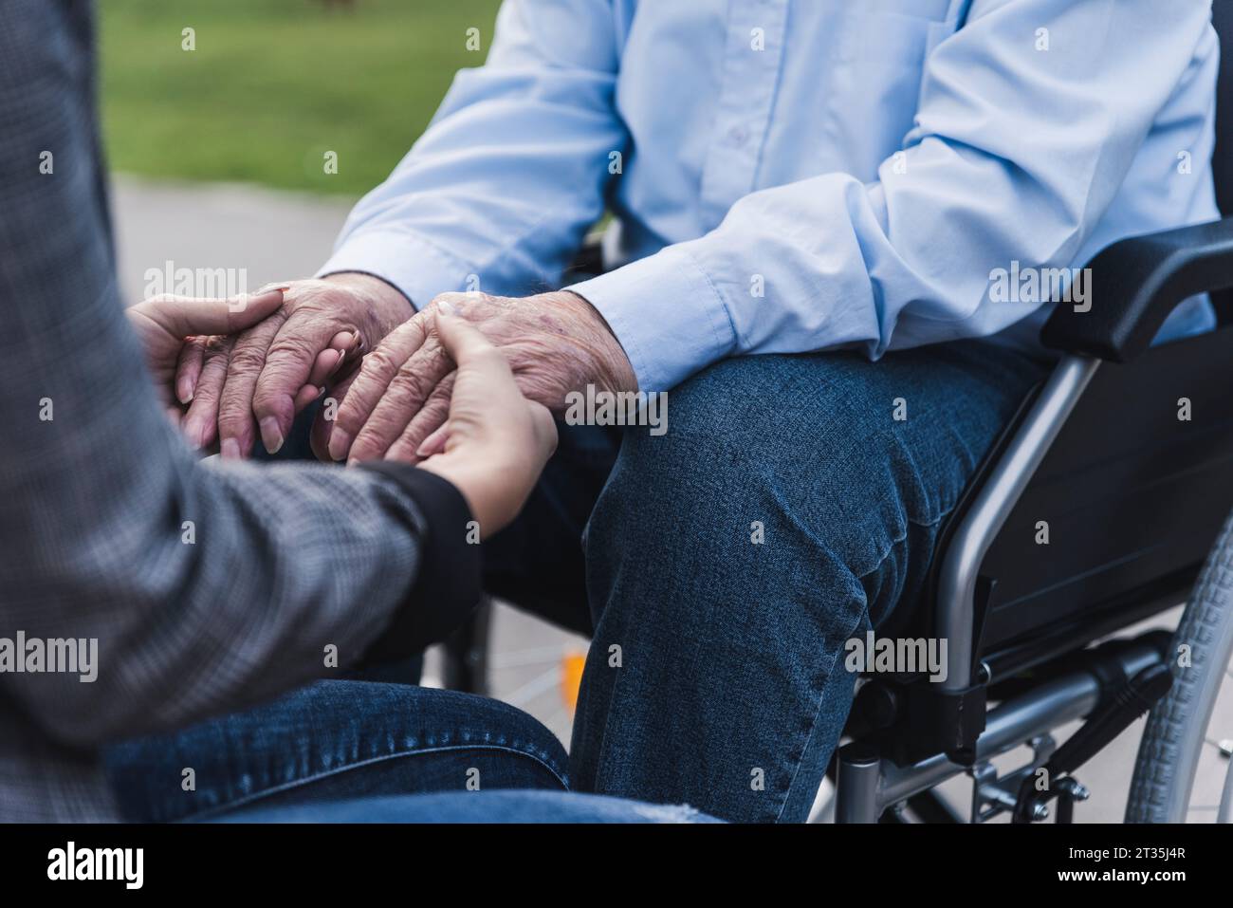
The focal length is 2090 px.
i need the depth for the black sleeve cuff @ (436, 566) 51.0 in.
